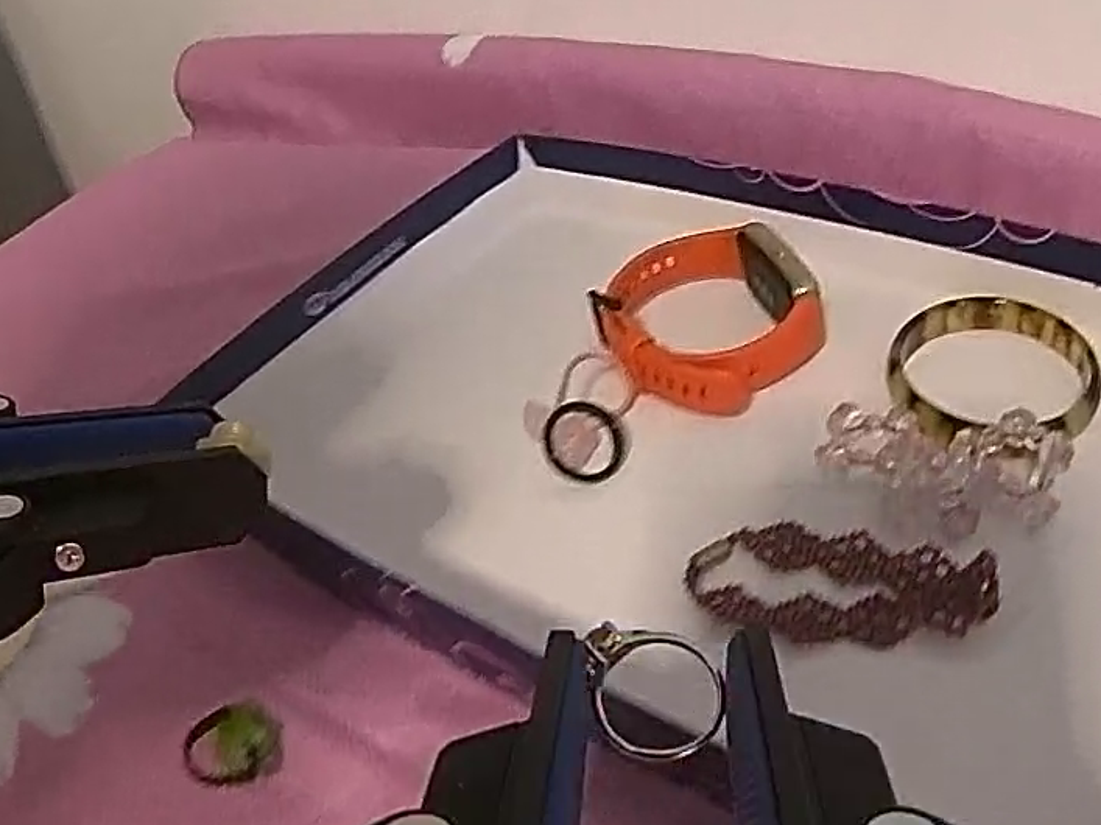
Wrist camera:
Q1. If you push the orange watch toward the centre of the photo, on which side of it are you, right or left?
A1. right

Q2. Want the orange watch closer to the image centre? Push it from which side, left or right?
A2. right

